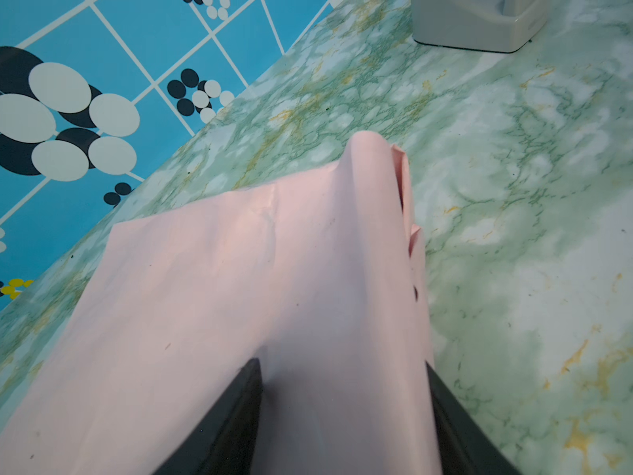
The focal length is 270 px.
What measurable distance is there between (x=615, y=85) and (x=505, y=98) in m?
0.06

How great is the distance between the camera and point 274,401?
94 millimetres

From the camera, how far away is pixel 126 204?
1.317ft

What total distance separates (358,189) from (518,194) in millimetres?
127

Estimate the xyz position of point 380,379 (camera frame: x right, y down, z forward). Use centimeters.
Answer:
(1.7, 3.5, 7.1)

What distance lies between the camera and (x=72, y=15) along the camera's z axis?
0.33 m

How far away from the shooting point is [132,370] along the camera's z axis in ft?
0.41

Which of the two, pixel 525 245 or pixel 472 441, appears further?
pixel 525 245

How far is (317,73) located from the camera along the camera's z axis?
0.34 m

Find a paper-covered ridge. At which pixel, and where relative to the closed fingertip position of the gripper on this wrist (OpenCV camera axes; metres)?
[309, 267], offset (-0.009, -0.034, 0.011)

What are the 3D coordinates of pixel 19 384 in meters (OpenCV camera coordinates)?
(-0.298, 0.138, 0.305)

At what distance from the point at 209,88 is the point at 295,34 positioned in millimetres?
172

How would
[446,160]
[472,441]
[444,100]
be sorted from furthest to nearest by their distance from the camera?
[444,100]
[446,160]
[472,441]

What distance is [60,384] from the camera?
13.6cm

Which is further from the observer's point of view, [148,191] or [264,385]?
[148,191]

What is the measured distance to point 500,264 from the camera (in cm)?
14.5

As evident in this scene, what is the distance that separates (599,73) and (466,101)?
0.09 metres

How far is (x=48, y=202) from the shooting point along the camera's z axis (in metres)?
0.41
